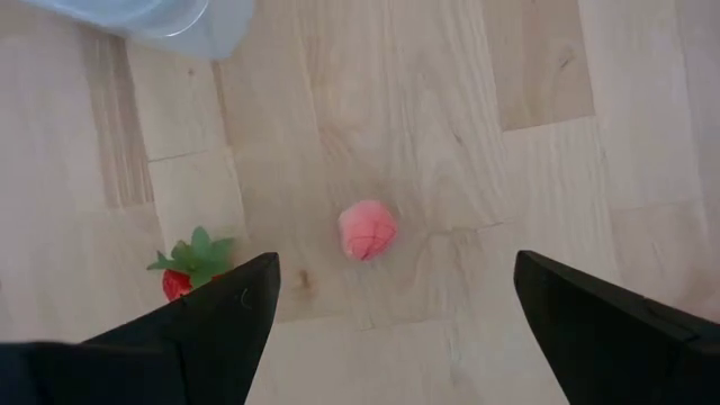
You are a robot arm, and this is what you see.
> Looking across the image horizontally, which side of the gripper fingers is the strawberry at pixel (189,268) on?
left
> Keeping the pink ball where it is, which way must the strawberry at pixel (189,268) be moved to reach it, right or left?
right
> Which vertical direction in image space increases the gripper's clearance from the strawberry at pixel (189,268)?
up
> Will moving the gripper forward by 100 mm undershoot the strawberry at pixel (189,268) at the fingertips?
no
